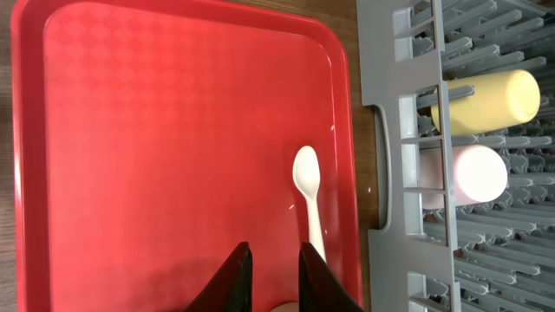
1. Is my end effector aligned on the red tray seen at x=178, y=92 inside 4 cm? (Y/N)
N
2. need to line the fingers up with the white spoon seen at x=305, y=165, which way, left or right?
For the white spoon seen at x=305, y=165, it's right.
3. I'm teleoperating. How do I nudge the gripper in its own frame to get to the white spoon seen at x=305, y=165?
It's 2.9 cm to the right, 6.5 cm down and 19.0 cm forward.
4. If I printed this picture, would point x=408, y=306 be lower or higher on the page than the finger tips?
In the picture, point x=408, y=306 appears lower than the finger tips.
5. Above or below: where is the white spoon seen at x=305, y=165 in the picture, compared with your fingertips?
In the picture, the white spoon seen at x=305, y=165 is above the fingertips.
